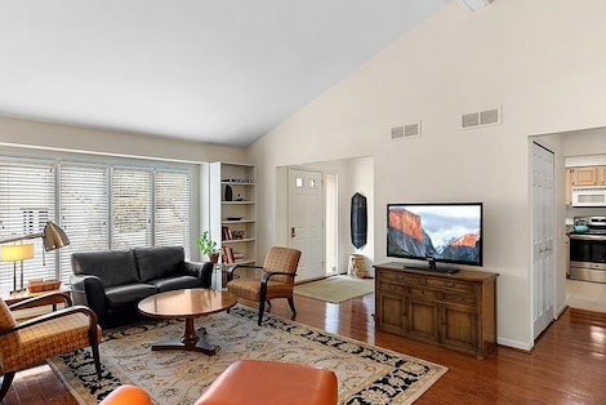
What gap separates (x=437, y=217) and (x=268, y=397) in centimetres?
300

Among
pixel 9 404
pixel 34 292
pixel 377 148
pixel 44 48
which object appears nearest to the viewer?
pixel 9 404

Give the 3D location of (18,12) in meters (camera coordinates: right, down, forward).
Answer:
(-2.31, -1.55, 2.90)

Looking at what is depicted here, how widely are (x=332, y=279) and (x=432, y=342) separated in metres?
3.40

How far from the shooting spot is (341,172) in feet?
26.3

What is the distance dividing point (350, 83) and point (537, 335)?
3.71 meters

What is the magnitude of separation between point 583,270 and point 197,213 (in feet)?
22.9

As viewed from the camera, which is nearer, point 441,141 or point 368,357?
point 368,357

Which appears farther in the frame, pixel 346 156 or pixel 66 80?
pixel 346 156

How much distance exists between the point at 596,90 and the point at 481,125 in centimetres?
94

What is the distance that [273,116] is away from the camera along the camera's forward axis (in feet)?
19.5

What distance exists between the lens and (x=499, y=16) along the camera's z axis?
13.2ft

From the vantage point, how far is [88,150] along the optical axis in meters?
4.87

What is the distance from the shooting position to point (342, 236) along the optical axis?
793cm

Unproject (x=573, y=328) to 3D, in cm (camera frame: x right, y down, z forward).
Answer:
(306, 144, 455)

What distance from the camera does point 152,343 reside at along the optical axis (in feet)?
12.2

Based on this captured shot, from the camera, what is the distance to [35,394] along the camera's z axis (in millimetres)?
2722

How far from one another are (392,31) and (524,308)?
10.9ft

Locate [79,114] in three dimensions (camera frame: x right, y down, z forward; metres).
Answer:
(-2.82, -1.11, 4.52)

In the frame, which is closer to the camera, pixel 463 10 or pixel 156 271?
pixel 463 10

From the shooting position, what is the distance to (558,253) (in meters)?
4.95

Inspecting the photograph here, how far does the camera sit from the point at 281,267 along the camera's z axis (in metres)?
5.08

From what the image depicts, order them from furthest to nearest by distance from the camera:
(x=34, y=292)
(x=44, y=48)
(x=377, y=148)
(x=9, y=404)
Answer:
(x=377, y=148), (x=34, y=292), (x=44, y=48), (x=9, y=404)
